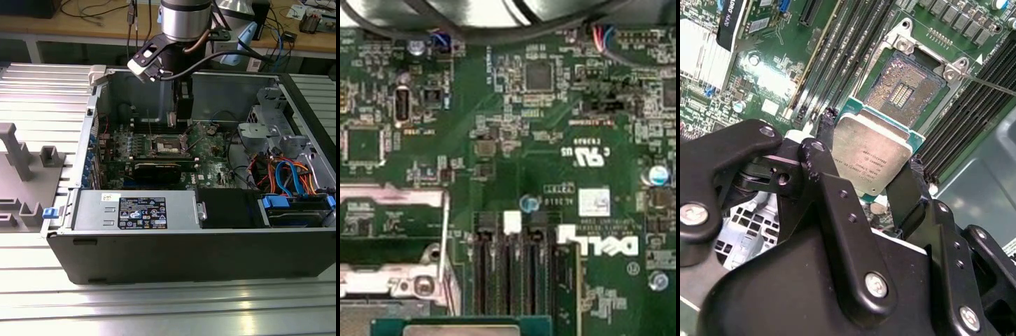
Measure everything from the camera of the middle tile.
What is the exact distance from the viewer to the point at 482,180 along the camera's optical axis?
263 mm

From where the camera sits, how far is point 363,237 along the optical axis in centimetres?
25.4

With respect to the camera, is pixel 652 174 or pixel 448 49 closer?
pixel 448 49

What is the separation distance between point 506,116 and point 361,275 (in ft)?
0.293

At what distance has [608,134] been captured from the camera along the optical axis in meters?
0.273

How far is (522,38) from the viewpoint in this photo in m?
0.262

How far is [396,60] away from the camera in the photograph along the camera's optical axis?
0.853 feet

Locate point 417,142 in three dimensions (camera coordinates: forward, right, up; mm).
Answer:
(260, -38, 11)

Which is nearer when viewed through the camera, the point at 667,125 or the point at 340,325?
the point at 340,325

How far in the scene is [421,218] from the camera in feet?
0.849

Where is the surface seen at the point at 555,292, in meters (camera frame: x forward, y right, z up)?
(0.262, 0.018, -0.051)

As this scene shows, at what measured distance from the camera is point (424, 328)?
0.510 feet

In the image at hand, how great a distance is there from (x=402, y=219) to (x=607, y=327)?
9.6 cm

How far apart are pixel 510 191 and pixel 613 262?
0.052 metres

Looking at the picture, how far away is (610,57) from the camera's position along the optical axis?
259 mm

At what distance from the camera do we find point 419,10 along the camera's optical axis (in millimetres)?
219

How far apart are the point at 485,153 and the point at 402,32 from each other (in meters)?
0.061

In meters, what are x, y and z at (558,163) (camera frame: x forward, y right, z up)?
(0.269, 0.020, 0.002)

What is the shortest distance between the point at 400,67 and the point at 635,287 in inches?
5.31

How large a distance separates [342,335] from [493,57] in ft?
0.432
